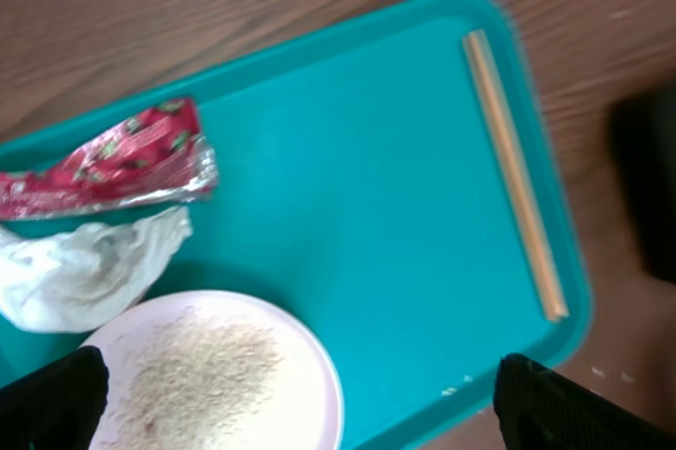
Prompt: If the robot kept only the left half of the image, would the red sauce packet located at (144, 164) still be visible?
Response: yes

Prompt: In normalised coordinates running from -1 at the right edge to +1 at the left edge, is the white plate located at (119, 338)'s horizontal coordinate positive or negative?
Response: positive

